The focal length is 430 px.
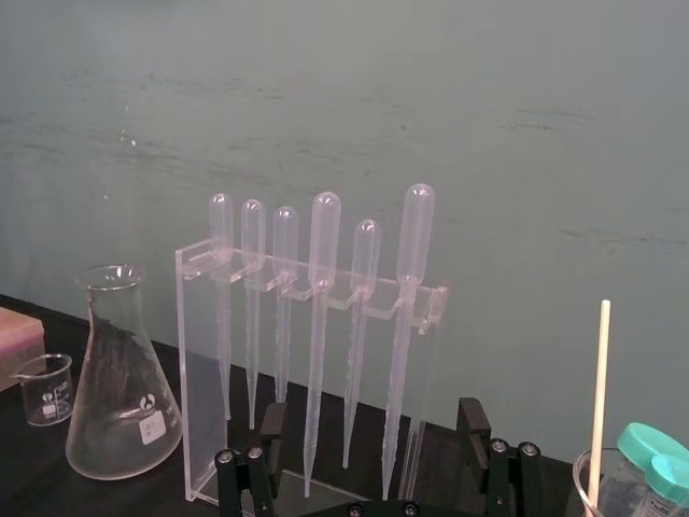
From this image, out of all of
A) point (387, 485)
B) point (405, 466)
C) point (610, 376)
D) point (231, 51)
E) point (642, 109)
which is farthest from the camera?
point (231, 51)

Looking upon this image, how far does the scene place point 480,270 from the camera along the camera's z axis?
0.603m

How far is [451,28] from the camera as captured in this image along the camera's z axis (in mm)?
533

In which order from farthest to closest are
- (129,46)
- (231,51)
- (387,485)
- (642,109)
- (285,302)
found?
(129,46) > (231,51) > (642,109) > (387,485) > (285,302)

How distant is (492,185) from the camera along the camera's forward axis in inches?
22.33

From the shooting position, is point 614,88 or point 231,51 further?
point 231,51

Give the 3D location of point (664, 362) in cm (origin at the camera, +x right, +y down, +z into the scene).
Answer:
(41.3, 12.7, 54.9)

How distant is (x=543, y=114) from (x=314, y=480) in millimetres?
485

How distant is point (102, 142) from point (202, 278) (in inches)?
26.91

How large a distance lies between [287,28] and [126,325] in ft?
1.623

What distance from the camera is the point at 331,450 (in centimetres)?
36.2

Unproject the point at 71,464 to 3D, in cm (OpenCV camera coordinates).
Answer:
(-20.9, 15.1, 31.7)

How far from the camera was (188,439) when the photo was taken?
286 millimetres

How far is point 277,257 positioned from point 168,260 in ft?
2.130

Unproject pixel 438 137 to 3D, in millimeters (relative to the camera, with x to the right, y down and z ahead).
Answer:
(122, -174, 575)

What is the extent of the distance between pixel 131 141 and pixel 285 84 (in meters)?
0.329

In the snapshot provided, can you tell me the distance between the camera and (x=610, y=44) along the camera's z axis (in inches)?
18.90

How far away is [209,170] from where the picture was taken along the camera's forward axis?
720 mm

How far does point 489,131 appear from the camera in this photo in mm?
550

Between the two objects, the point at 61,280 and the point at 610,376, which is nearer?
the point at 610,376

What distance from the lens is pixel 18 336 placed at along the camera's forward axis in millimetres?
400

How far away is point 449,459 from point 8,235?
1.080 metres

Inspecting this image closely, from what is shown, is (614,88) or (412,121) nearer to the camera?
(614,88)
